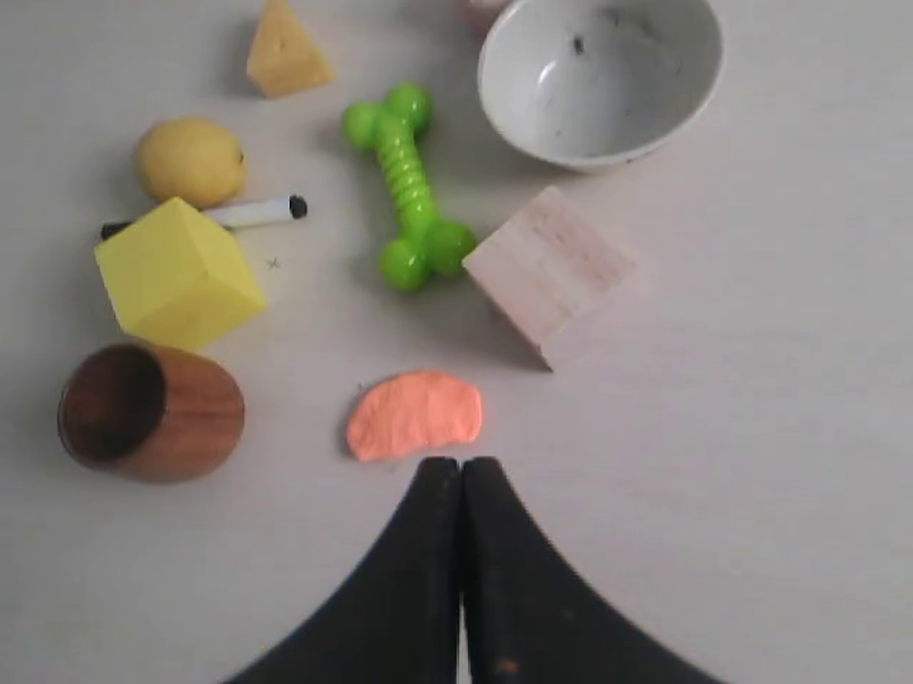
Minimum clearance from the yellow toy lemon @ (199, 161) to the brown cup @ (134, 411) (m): 0.11 m
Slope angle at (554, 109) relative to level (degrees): 11°
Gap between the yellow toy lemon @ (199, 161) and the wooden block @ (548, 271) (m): 0.18 m
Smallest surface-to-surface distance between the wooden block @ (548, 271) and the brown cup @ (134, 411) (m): 0.15 m
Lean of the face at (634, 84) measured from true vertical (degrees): 78°
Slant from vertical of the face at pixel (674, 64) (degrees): 33°
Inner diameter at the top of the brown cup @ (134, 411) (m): 0.06 m
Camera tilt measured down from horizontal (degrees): 67°
